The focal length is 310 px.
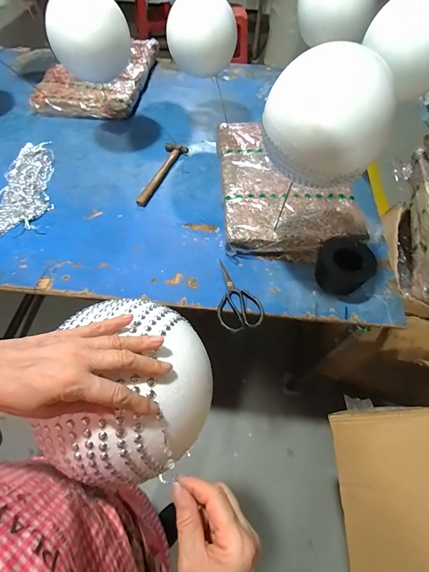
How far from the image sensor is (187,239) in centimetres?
79.1

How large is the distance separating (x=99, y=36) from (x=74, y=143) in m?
0.366

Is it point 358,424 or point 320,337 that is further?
point 320,337

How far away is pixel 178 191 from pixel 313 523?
1177 mm

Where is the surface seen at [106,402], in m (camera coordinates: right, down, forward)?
(-0.084, 0.091, 0.239)

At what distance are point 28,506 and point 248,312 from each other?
50.0 centimetres

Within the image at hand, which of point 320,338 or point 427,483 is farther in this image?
point 320,338

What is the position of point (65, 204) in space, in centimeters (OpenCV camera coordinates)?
(-41.9, -23.1, 86.0)

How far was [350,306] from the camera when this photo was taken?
695 mm

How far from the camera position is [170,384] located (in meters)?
0.288

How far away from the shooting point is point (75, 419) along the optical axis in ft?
0.873

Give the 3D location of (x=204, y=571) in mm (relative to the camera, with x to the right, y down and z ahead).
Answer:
(-7, 207, 221)

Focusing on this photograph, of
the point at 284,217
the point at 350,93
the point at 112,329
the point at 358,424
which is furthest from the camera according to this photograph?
the point at 284,217

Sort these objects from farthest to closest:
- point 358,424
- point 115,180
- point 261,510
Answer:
1. point 261,510
2. point 115,180
3. point 358,424

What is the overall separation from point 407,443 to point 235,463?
0.763 metres

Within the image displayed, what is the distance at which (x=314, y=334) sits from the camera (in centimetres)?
134.3

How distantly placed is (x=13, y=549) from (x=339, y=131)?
0.523 meters

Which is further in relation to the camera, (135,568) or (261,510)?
(261,510)

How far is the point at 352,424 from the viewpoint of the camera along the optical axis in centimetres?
66.5

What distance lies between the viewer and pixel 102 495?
37.2 centimetres

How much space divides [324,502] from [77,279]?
109.0cm

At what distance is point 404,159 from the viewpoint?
102.0 cm

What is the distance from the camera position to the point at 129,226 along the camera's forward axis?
32.18 inches
